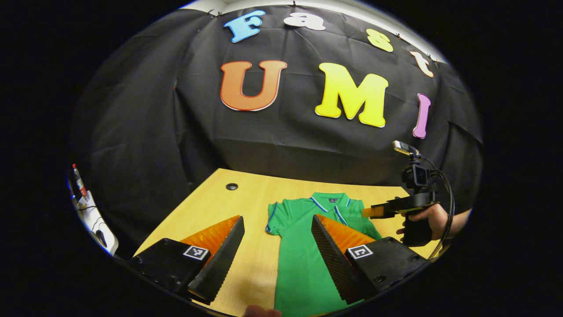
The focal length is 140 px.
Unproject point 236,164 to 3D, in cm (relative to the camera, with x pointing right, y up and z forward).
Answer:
(-21.7, -1.9, 67.4)

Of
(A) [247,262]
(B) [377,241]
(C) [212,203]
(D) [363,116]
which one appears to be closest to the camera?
(B) [377,241]

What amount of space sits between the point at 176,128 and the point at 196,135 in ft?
0.415

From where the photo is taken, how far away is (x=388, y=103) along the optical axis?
0.460 meters

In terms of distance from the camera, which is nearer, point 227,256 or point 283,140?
point 227,256

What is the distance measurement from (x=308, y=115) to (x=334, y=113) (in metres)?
0.110

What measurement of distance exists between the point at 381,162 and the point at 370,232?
0.426 metres

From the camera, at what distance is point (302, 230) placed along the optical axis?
0.354 metres

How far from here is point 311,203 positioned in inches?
19.90

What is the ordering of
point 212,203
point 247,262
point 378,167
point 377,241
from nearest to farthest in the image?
point 377,241
point 247,262
point 212,203
point 378,167

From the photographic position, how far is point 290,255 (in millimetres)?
265

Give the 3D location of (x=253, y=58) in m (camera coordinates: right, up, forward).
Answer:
(-0.125, 0.540, 0.477)

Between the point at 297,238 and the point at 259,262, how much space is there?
0.130 meters

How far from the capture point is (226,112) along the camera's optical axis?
1.872 feet

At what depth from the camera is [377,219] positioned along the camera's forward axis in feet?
1.260

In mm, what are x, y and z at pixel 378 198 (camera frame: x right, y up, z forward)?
(469, -203, 534)

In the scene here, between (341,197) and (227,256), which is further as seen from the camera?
(341,197)

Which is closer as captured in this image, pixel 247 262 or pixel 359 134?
pixel 247 262

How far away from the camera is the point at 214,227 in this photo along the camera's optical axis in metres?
0.107

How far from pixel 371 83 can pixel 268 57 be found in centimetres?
48.9

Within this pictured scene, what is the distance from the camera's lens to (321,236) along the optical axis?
10.5cm

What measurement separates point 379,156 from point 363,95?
1.093ft

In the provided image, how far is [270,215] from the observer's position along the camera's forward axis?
0.415 m
